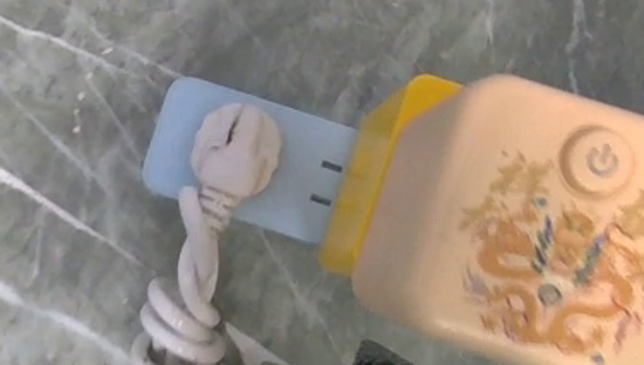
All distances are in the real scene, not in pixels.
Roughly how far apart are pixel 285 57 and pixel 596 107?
16.0 centimetres

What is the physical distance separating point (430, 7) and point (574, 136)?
16.7cm

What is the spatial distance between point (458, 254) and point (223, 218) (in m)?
0.12

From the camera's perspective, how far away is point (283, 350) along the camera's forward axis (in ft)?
0.96

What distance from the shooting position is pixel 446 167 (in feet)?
0.53

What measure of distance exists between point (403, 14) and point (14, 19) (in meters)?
0.15

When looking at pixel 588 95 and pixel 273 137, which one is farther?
pixel 588 95

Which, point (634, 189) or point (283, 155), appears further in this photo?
point (283, 155)

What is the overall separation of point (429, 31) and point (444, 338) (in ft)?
0.60

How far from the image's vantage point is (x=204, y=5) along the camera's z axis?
0.30 metres

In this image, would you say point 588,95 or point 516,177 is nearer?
point 516,177

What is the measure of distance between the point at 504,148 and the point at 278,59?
0.518 ft

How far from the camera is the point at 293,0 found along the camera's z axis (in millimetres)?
306

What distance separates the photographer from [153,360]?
0.875 feet

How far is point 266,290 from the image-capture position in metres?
0.29

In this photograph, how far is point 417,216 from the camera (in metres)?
0.17

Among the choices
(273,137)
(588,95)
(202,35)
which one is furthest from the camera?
(588,95)

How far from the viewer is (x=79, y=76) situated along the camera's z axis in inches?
11.31

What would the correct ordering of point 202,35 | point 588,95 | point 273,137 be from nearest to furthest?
point 273,137
point 202,35
point 588,95

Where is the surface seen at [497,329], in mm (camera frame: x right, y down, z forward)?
(34, 30, 157)

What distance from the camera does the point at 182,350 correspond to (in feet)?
0.82

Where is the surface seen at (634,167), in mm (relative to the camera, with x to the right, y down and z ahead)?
(59, -2, 161)

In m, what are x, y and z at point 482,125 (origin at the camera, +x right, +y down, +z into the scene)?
(0.031, -0.011, 0.161)
